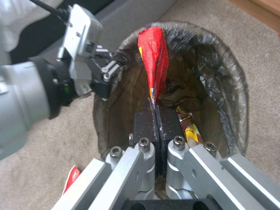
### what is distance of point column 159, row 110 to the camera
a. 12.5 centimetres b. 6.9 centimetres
a

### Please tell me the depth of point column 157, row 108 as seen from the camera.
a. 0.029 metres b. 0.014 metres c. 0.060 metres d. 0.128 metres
d

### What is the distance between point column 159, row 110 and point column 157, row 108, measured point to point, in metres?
0.003 metres

